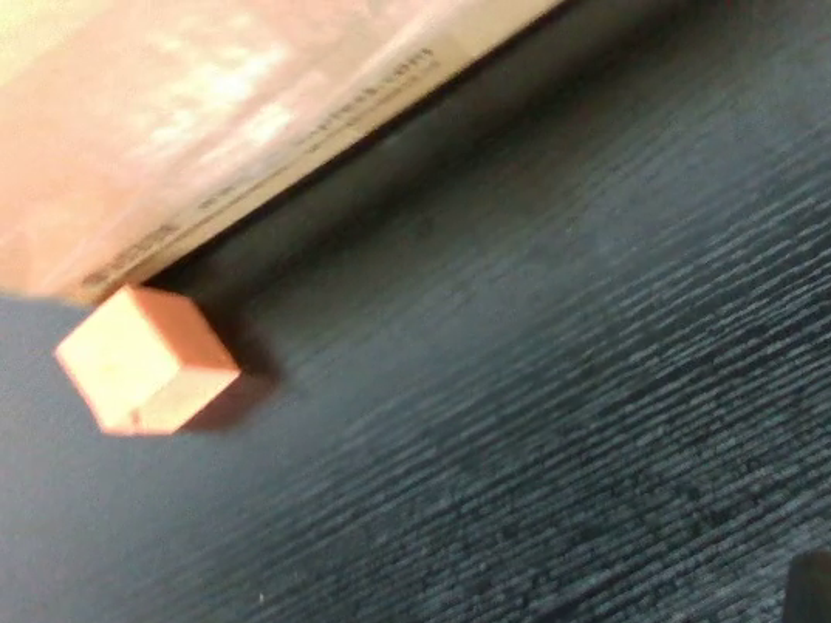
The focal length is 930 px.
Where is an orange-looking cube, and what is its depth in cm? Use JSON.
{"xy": [147, 360], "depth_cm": 30.7}
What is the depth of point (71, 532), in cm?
35.6
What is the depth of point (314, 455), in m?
0.328
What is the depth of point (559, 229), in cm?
30.6
